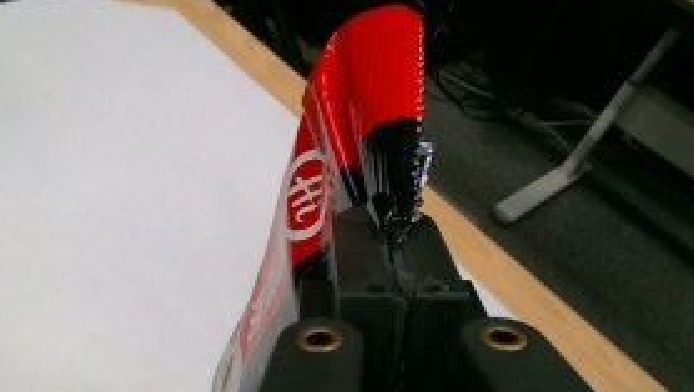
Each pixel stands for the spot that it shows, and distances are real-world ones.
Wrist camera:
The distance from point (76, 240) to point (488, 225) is 1333 mm.
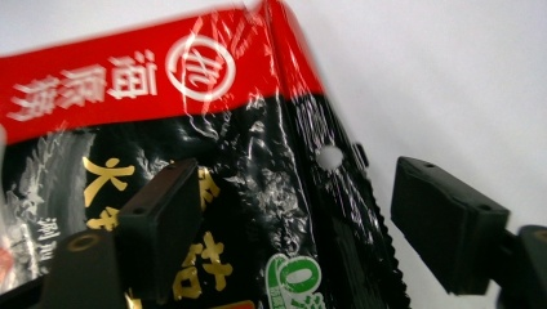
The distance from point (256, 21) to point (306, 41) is 36 mm.
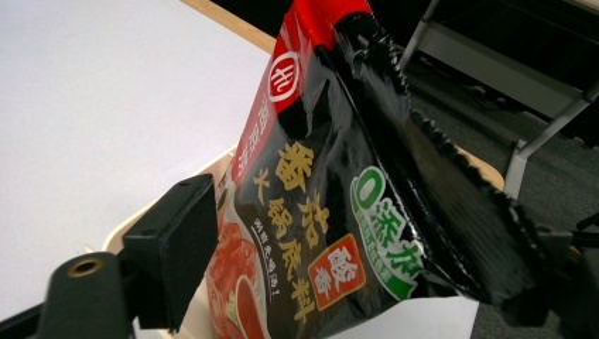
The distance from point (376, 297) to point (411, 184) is 39 mm.
